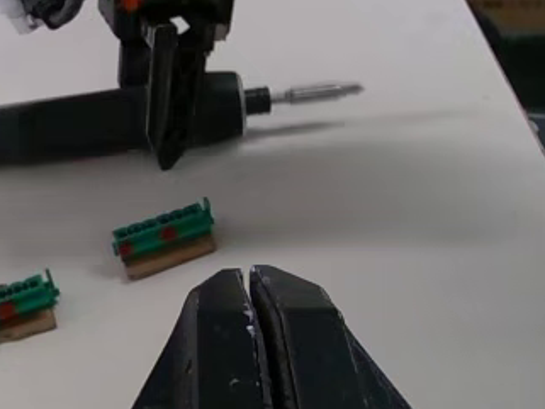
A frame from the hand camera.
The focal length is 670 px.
distant one of the surface at column 477, row 214, the surface at column 352, row 392: the surface at column 477, row 214
the electric screwdriver at column 90, row 121 to the surface at column 474, row 240 straight line: 20.7 centimeters
the electric screwdriver at column 90, row 121 depth estimate: 36.2 centimeters
distance between the surface at column 284, row 143 and the surface at column 262, row 192: 4.4 centimeters
closer: the surface at column 284, row 143 or the surface at column 474, row 240: the surface at column 474, row 240
the surface at column 501, row 248 → the surface at column 352, row 392 length: 26.7 centimeters
measured depth of the surface at column 345, row 126: 39.2 centimeters
the surface at column 262, row 192 distance from viewpoint: 34.9 centimeters
